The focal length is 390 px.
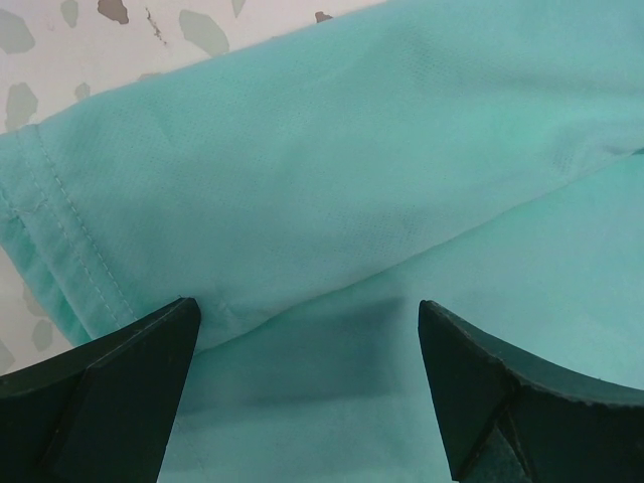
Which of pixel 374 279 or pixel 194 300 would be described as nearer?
pixel 194 300

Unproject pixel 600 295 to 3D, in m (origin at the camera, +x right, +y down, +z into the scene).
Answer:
(0.134, 0.025, 0.192)

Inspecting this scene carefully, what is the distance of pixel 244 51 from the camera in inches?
5.80

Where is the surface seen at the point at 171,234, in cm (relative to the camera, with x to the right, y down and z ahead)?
(-5.9, -0.4, 14.8)

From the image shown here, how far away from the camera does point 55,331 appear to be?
144mm

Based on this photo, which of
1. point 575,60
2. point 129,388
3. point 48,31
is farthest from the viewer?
point 575,60

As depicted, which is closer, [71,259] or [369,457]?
[71,259]

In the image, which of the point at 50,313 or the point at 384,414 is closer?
the point at 50,313

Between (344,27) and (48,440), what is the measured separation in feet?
0.51

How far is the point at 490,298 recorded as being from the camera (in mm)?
180

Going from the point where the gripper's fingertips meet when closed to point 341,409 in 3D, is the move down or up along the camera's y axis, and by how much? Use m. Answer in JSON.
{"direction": "down", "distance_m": 0.048}

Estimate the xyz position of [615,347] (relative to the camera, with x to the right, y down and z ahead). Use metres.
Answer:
(0.142, 0.051, 0.191)

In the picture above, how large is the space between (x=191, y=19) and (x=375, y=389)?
167 mm

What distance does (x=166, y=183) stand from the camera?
0.474 ft

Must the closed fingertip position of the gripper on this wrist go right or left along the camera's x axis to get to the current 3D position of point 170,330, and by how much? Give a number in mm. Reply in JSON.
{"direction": "left", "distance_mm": 41}

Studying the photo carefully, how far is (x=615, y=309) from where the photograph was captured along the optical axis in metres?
0.19

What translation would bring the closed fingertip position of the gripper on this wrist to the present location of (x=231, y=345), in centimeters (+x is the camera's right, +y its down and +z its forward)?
(-3.2, 1.7, 1.4)

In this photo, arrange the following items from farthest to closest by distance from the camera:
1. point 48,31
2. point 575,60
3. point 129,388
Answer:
point 575,60 > point 48,31 > point 129,388

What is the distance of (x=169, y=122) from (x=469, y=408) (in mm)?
135

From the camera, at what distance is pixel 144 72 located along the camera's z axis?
0.14 m

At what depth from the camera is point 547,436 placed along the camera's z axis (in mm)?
64

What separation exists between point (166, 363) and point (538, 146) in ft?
0.56

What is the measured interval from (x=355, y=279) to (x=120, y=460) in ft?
0.34

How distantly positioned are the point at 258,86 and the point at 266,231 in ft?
0.18

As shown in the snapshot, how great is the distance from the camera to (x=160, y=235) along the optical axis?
147mm

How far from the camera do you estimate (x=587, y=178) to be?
0.18m

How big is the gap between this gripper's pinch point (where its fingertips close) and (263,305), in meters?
0.02
